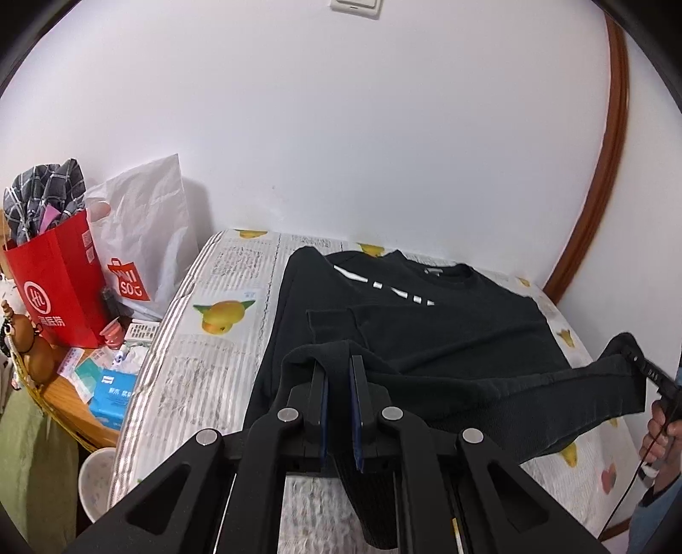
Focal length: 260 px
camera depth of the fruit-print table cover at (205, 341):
27.5 cm
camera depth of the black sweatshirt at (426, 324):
35.0 cm
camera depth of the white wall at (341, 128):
38.8 cm
